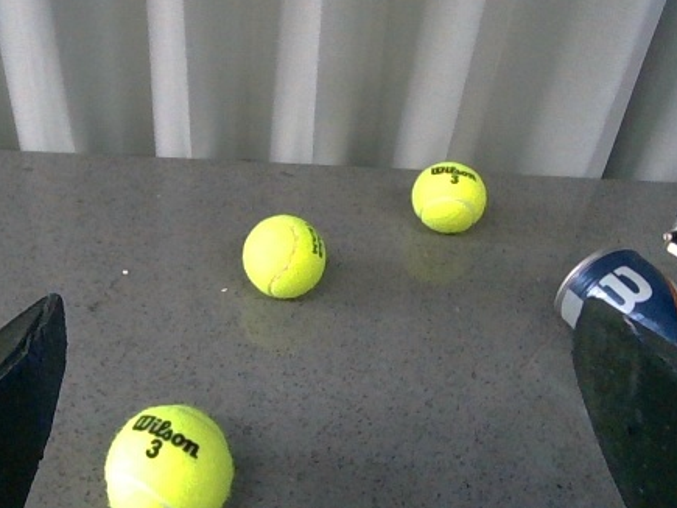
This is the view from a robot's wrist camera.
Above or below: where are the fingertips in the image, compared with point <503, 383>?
above
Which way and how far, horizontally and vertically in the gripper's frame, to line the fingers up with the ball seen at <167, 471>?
5.4 cm to the left / 20.8 cm down
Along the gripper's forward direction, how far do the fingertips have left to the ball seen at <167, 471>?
12.2 cm
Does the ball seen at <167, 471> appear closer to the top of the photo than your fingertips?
no
